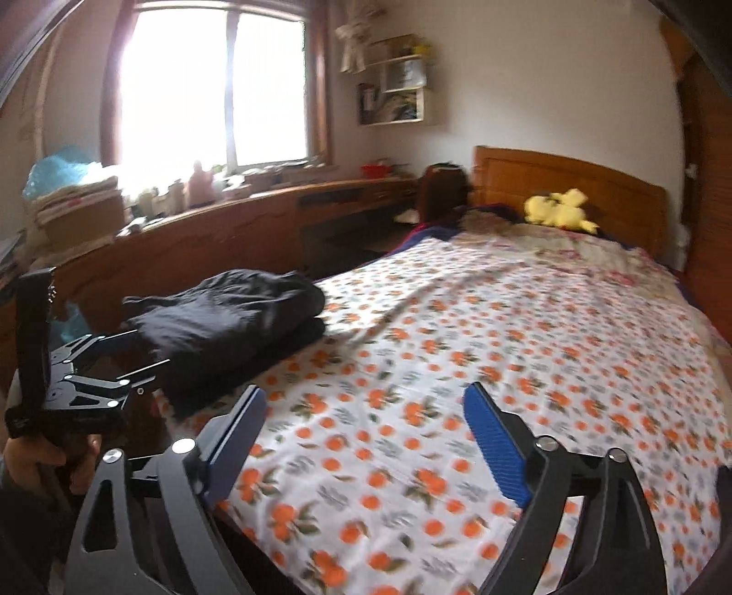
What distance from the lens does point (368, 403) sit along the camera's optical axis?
0.413m

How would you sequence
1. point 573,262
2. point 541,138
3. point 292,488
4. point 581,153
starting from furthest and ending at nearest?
point 541,138 → point 581,153 → point 573,262 → point 292,488

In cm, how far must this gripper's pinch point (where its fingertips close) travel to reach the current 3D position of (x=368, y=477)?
22.2

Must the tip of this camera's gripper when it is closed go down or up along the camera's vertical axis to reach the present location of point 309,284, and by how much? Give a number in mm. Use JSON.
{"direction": "up", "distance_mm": 87}

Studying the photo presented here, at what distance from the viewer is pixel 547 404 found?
371 mm

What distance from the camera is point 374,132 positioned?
6.780ft

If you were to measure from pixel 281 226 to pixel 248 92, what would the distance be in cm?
106.6

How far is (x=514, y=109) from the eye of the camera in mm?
1398

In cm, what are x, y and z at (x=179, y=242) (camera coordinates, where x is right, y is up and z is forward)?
(-69.4, 25.5, 85.1)

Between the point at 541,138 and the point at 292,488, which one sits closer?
the point at 292,488

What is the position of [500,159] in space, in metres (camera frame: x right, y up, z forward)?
(0.933, 1.057, 1.598)

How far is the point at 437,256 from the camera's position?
3.493ft

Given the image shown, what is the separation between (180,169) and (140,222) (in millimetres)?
633

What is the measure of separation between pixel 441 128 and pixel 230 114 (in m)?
1.524

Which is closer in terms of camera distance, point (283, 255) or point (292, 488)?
point (292, 488)

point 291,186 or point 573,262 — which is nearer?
point 573,262

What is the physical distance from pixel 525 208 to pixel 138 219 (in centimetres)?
208.1

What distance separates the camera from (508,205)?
1626 mm

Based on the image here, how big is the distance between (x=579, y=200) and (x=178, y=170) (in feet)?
7.480

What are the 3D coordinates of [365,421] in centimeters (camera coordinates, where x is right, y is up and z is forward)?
(-0.2, -15.5, 37.5)

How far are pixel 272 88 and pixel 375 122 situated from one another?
871 mm

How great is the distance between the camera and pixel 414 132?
76.33 inches

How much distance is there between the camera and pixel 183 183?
39.51 inches

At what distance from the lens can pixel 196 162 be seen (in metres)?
0.993

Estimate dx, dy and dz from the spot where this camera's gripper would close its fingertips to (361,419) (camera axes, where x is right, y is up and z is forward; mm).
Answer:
(-8, -117, 252)

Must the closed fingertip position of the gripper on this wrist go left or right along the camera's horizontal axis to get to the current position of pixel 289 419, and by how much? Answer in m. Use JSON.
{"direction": "left", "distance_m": 0.111}

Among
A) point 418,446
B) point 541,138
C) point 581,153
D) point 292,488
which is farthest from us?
point 541,138
